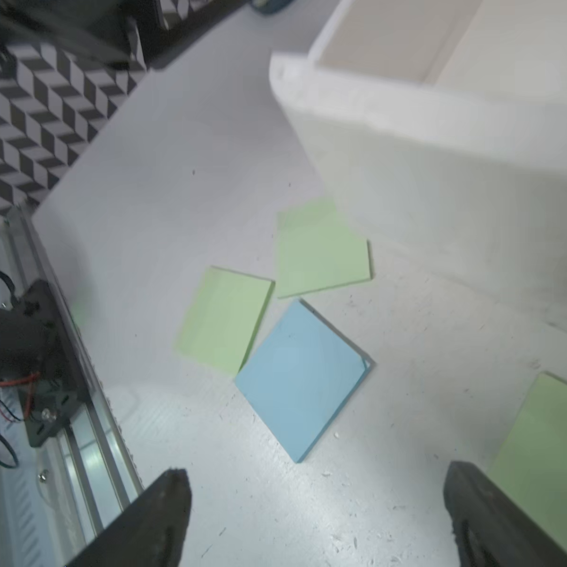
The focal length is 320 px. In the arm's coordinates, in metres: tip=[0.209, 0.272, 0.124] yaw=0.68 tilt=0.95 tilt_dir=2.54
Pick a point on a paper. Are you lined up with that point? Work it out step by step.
Paper: at (322, 253)
Spot straight below the gripper: (368, 463)
Error right in the picture ≈ -0.022 m
Error up in the picture ≈ 0.138 m
Picture right, in the arm's axes = (cos(yaw), sin(yaw)) = (cos(0.68), sin(0.68)) = (0.778, 0.629)
Picture up, in the arm's axes = (-sin(yaw), cos(yaw)) = (-0.629, 0.778)
Move = error right × picture right + error up × picture up = -0.022 × (0.778, 0.629) + 0.138 × (-0.629, 0.778) = (-0.104, 0.094) m
Target = tip + move = (0.209, 0.272) + (-0.104, 0.094) = (0.105, 0.366) m
Distance to move = √((-0.104)² + 0.094²) = 0.140 m
Lined up (within 0.02 m)? 0.140 ≥ 0.02, so no
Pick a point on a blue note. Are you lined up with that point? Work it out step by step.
Blue note: at (303, 373)
Spot straight below the gripper: (368, 463)
Error right in the picture ≈ -0.040 m
Error up in the picture ≈ 0.053 m
Picture right, in the arm's axes = (cos(yaw), sin(yaw)) = (cos(0.68), sin(0.68)) = (0.778, 0.629)
Picture up, in the arm's axes = (-sin(yaw), cos(yaw)) = (-0.629, 0.778)
Move = error right × picture right + error up × picture up = -0.040 × (0.778, 0.629) + 0.053 × (-0.629, 0.778) = (-0.064, 0.016) m
Target = tip + move = (0.209, 0.272) + (-0.064, 0.016) = (0.145, 0.288) m
Distance to move = √((-0.064)² + 0.016²) = 0.066 m
Lined up (within 0.02 m)? 0.066 ≥ 0.02, so no
